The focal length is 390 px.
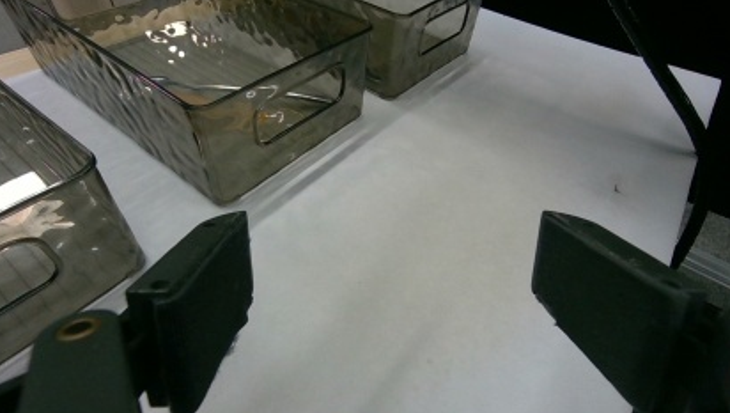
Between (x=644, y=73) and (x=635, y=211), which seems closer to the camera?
(x=635, y=211)

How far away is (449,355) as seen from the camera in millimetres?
196

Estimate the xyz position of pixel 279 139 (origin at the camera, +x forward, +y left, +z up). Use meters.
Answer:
(0.254, 0.057, 0.044)

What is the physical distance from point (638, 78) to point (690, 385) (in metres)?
0.468

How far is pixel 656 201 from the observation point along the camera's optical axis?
28.7cm

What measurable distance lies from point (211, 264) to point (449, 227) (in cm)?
19.8

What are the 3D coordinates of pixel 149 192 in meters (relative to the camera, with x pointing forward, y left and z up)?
(0.255, 0.144, 0.009)

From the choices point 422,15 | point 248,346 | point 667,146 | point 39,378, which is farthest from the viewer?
point 667,146

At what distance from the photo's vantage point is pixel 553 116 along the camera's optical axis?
0.357 meters

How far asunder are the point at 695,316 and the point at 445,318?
154 millimetres

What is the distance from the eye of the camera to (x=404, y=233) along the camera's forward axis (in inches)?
9.76

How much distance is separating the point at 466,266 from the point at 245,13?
30.5 centimetres

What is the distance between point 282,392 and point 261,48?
1.024 feet

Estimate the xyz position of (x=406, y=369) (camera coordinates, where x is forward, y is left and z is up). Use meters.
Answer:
(0.190, -0.021, -0.081)

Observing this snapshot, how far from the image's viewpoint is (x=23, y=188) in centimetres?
24.5

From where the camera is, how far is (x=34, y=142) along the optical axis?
0.237m

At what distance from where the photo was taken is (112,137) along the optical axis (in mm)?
288

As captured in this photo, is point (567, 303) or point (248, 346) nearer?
point (567, 303)

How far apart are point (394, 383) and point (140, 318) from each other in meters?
0.148

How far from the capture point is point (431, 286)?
0.732 feet

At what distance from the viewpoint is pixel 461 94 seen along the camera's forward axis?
36.8 cm

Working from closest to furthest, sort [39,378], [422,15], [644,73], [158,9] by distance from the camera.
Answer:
1. [39,378]
2. [422,15]
3. [158,9]
4. [644,73]
